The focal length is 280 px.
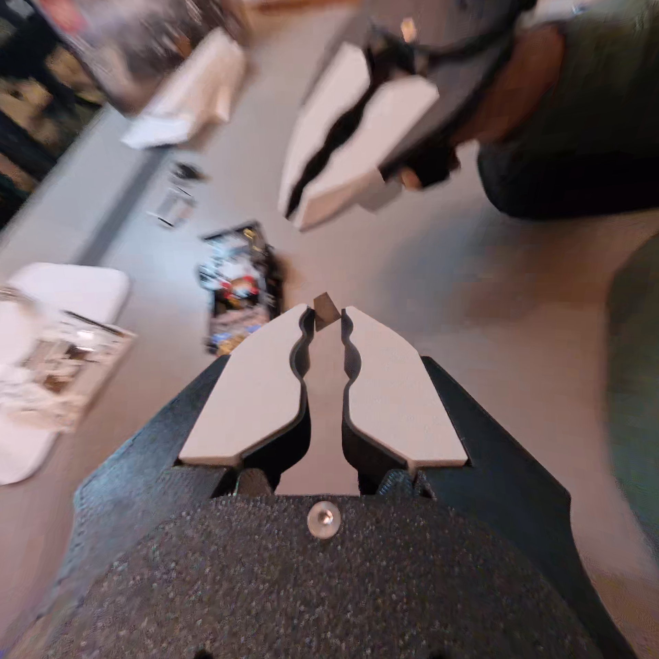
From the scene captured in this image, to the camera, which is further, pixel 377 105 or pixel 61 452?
pixel 61 452

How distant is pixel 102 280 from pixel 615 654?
0.429 metres

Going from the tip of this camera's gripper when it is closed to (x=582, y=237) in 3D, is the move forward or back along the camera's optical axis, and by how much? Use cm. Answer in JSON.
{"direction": "forward", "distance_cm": 10.0}

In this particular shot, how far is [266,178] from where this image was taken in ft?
1.126

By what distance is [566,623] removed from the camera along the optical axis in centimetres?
3.9

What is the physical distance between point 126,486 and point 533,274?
0.969 ft

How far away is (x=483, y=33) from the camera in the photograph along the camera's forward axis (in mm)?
116

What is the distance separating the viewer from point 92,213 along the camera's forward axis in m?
0.378

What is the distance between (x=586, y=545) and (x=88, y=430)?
39.7 cm

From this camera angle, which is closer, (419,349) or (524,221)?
(419,349)

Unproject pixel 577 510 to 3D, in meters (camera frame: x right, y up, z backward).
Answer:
(0.160, -0.116, -0.178)

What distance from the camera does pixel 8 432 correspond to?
268 millimetres

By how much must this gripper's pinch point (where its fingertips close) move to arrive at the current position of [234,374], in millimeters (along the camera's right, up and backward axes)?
(-28, -23, 58)

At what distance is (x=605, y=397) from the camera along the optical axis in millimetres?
198

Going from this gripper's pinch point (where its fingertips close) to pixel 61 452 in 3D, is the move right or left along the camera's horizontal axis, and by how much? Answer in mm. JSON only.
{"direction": "left", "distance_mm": 246}

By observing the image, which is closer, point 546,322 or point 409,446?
point 409,446

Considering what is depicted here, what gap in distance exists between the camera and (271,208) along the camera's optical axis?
1.062 ft

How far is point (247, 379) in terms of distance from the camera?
0.083 m

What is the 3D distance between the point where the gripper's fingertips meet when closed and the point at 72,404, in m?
0.282

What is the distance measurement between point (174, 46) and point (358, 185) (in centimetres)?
53.5

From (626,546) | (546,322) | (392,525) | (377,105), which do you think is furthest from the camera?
(546,322)

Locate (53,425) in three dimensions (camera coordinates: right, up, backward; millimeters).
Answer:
(-260, -90, -261)

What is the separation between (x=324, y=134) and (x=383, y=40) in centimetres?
5.1

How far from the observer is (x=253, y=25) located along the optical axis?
49.3cm

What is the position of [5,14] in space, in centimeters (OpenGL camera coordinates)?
(-144.2, 140.1, -123.0)

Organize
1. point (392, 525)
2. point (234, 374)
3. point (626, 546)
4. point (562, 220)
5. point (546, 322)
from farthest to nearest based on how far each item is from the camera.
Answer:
point (562, 220) > point (546, 322) > point (626, 546) > point (234, 374) > point (392, 525)

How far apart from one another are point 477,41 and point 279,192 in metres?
0.249
